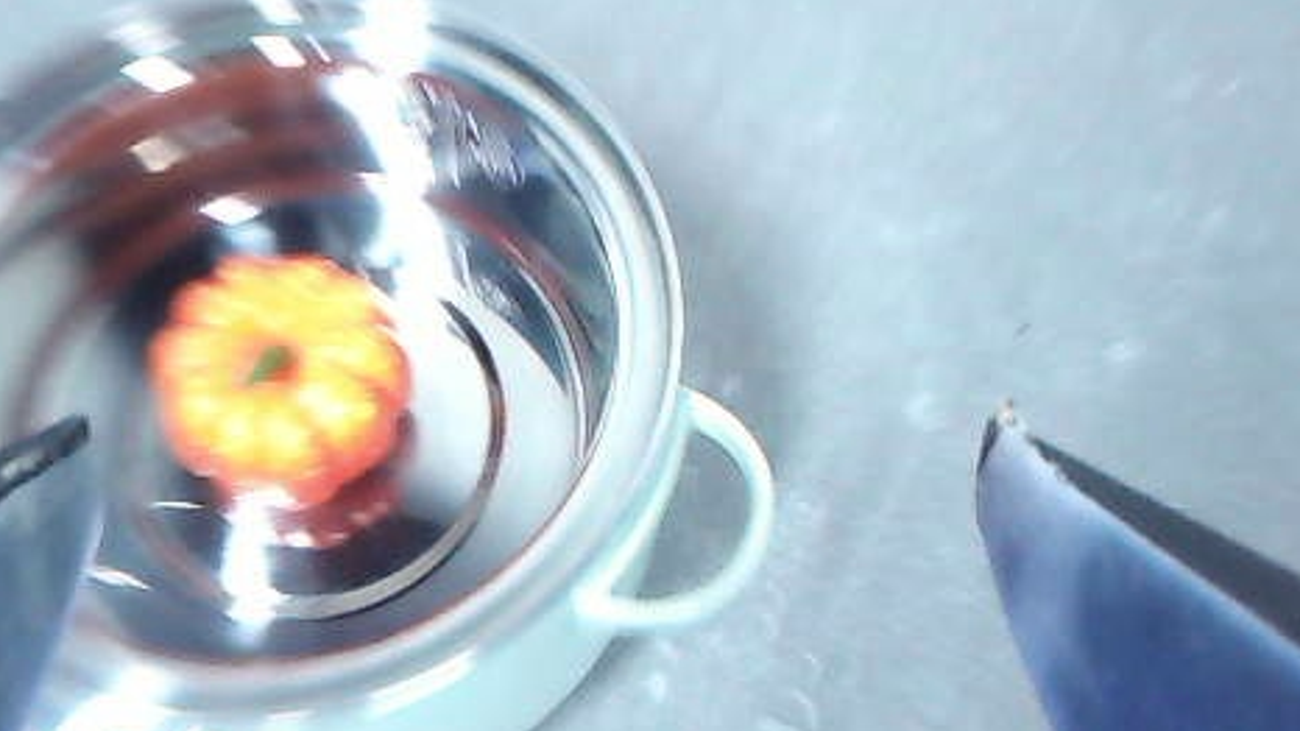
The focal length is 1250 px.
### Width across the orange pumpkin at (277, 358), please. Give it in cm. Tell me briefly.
The orange pumpkin at (277, 358) measures 7.7 cm across.

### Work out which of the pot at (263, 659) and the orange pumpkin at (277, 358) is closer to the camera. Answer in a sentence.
Looking at the pot at (263, 659) and the orange pumpkin at (277, 358), the camera sits closer to the pot.

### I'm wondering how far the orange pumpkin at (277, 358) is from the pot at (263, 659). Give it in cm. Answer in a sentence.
Measured point to point, the pot at (263, 659) and the orange pumpkin at (277, 358) are 9.4 cm apart.

